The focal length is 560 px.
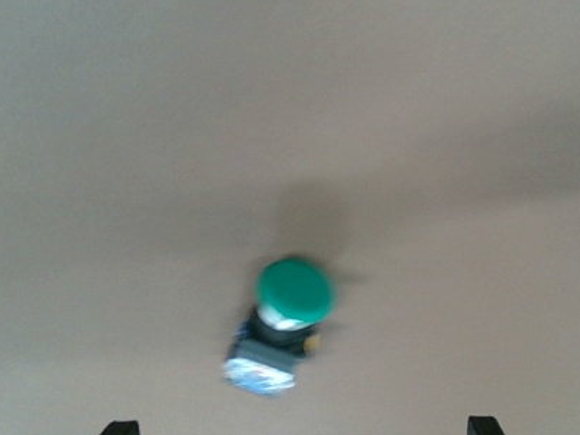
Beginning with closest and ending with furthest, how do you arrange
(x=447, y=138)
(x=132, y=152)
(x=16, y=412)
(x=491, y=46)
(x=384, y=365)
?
(x=491, y=46) → (x=447, y=138) → (x=132, y=152) → (x=384, y=365) → (x=16, y=412)

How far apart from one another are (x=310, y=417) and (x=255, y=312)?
10.6 cm

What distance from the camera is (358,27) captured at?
0.216m

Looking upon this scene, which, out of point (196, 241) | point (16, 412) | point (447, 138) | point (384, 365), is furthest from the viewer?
point (16, 412)

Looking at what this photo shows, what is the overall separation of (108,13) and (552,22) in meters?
0.175

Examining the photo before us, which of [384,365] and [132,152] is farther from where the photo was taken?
[384,365]

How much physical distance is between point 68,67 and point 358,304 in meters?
0.179

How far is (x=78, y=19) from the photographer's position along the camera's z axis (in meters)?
0.236

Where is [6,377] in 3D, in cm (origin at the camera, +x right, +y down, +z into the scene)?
(-18.6, 10.6, 38.3)

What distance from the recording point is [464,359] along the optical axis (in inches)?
11.96

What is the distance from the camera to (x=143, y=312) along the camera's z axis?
0.327m

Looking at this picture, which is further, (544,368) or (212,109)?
(544,368)

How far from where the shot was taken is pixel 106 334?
34.3 centimetres

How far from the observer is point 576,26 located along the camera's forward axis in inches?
7.86

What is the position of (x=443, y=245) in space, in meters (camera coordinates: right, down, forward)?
(0.075, 0.014, 0.265)

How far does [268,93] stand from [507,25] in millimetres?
100

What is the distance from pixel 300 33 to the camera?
0.222 m

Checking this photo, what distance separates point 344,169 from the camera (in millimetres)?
252

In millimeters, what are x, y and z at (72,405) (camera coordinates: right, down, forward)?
(-147, 128, 390)

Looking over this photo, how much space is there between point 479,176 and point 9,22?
8.29 inches

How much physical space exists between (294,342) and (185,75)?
0.466ft

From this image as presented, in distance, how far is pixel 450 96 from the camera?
22.4cm

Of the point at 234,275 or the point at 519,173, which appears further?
the point at 234,275
